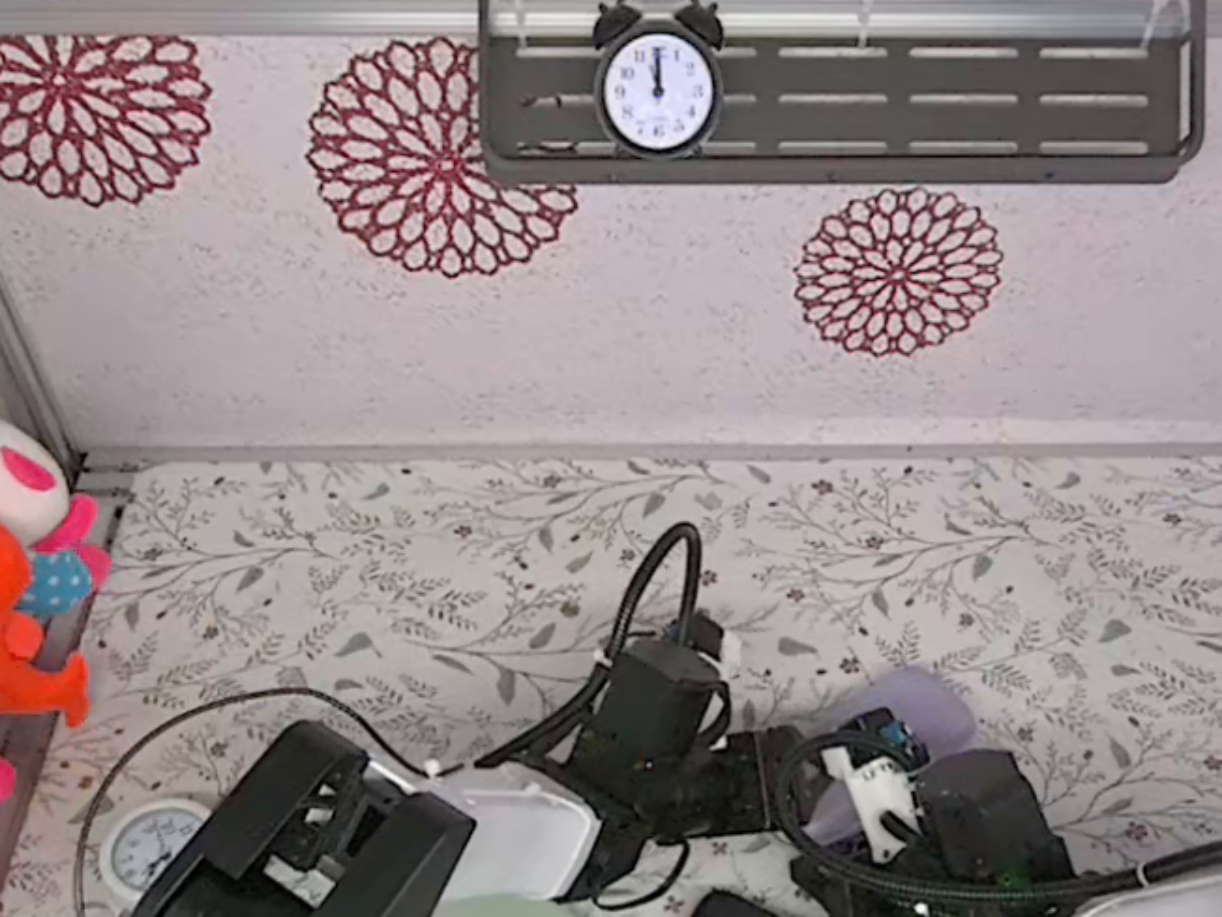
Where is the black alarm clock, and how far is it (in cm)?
(660, 92), 92.0 cm
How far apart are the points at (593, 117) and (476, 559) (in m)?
0.398
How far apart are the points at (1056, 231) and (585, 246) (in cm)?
37.9
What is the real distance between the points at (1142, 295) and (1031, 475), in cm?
17.8
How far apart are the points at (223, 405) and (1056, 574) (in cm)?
73.8
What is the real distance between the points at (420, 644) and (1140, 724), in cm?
56.4
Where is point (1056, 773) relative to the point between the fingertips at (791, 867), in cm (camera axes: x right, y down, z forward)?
20.3, -5.7, 6.4
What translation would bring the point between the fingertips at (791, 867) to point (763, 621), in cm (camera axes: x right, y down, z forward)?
-0.8, -16.8, 15.6
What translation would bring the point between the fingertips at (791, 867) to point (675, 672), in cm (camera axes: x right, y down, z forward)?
-8.3, -14.6, -16.3
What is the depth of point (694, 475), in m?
1.236
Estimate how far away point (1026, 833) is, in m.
0.784
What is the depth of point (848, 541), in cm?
118.4
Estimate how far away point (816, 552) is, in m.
1.173
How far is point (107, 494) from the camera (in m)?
1.248
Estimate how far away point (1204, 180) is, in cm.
108.9
